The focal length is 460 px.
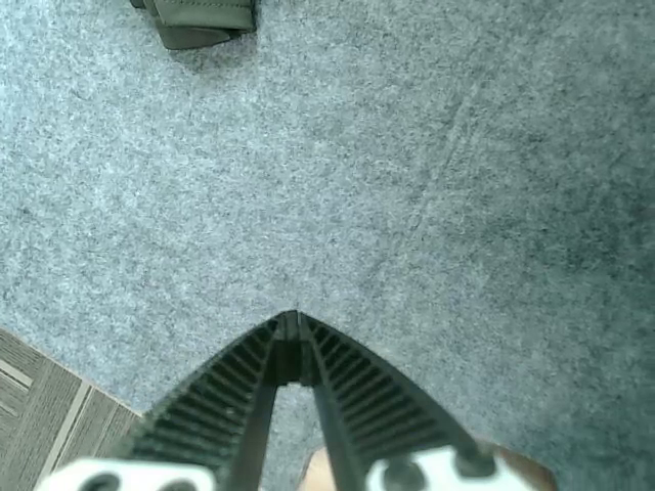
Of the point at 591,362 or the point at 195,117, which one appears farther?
the point at 195,117

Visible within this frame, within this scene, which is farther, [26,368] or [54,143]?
[26,368]

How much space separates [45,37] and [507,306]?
32.0 centimetres

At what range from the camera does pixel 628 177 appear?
22.9 cm

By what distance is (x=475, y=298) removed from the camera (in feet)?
0.80

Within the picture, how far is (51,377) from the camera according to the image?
1.08 m

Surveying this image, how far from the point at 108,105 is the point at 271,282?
14.8 cm

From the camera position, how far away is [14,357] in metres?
1.09

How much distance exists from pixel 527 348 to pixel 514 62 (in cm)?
14.7

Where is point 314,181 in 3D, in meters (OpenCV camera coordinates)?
(-0.006, -0.037, 0.260)

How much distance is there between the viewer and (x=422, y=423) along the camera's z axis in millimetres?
90

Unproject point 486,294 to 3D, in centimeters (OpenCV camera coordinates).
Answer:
(8.5, 2.5, 24.3)

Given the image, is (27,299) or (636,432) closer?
(636,432)

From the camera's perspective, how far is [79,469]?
7.4cm

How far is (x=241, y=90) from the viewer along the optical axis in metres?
0.27

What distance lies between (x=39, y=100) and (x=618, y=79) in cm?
33.3

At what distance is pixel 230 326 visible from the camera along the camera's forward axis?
273 mm

